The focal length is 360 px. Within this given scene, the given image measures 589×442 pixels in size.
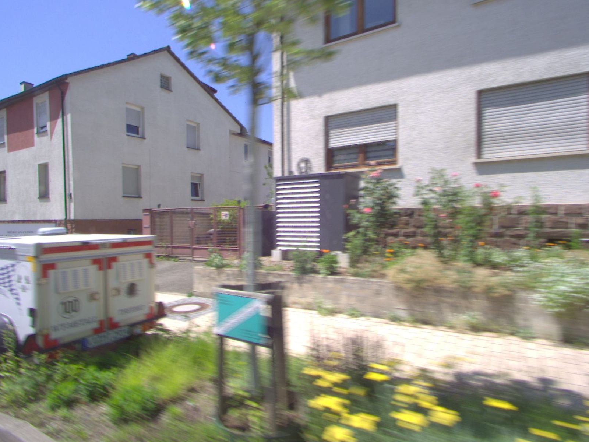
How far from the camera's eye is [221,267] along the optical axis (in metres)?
6.80

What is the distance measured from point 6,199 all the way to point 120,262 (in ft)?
65.1

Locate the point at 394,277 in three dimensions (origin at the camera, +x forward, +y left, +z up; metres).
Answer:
(5.00, -1.39, -0.76)

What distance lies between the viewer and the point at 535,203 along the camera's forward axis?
6.48 metres

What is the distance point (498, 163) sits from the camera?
6792 millimetres

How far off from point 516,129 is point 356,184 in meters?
3.11

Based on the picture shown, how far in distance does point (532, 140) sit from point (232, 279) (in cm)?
600

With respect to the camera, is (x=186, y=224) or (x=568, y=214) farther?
(x=186, y=224)

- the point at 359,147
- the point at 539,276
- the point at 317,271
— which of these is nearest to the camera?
the point at 539,276

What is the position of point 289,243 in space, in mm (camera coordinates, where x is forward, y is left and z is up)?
(5819, 69, -350)

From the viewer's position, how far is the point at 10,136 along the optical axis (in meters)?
18.0

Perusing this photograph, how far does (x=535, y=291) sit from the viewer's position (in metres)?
4.21

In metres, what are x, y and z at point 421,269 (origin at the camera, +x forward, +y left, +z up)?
(4.92, -1.74, -0.63)

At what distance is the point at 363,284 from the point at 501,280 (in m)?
1.77

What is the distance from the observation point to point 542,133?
6.52m

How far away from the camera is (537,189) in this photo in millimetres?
5237

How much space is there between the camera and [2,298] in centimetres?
348

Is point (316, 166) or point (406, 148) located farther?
point (316, 166)

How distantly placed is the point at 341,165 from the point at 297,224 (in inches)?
92.2

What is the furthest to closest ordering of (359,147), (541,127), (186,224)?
(186,224)
(359,147)
(541,127)

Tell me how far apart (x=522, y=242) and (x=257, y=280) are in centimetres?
487

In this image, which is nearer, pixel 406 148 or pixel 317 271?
pixel 317 271

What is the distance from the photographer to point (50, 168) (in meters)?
15.8
